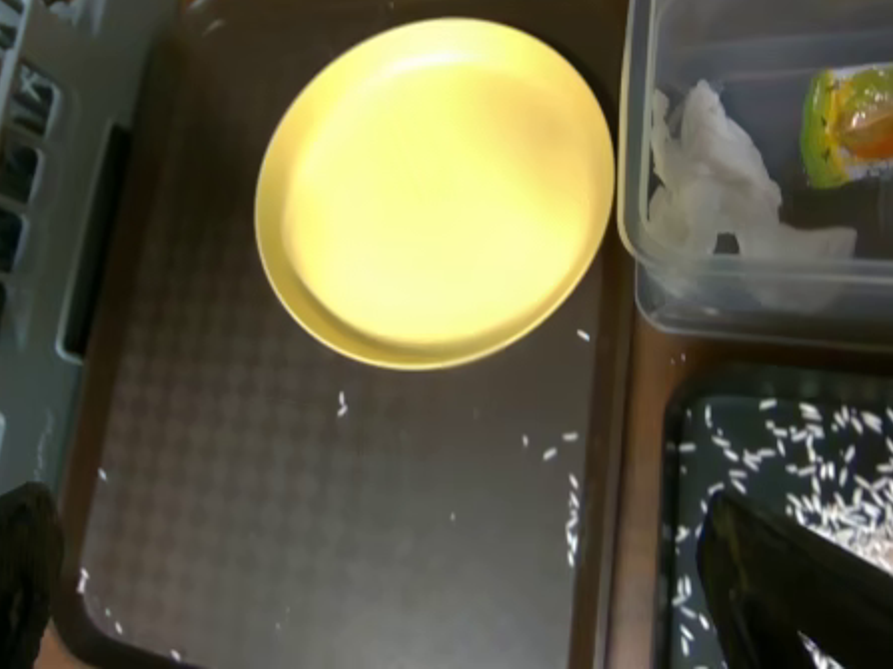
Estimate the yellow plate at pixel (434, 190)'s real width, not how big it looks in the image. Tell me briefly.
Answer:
Approximately 0.190 m.
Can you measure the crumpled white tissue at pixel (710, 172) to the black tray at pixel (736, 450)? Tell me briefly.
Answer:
Estimated: 0.118 m.
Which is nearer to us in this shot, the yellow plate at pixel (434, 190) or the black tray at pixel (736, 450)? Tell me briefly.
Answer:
The closer one is the black tray.
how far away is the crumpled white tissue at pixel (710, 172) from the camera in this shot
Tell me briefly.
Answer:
I'd say 0.278 m.
